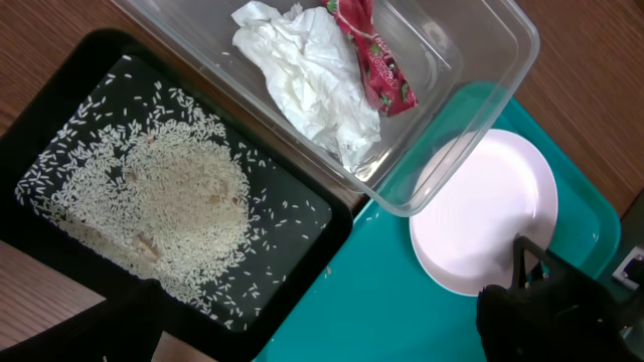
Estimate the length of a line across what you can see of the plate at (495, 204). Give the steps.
Physical size ≈ 18.5 cm
Edges: (436, 280), (545, 159)
Apparent size = √((545 − 436)² + (280 − 159)²) = 163 px
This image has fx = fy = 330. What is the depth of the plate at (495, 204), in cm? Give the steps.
Distance from the camera = focal length × physical size / apparent size = 330 × 18.5 / 163 = 37.5 cm
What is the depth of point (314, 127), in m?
0.303
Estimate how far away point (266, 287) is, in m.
0.339
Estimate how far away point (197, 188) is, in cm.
31.1
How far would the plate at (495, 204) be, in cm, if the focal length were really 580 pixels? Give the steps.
Distance from the camera = focal length × physical size / apparent size = 580 × 18.5 / 163 = 65.8 cm
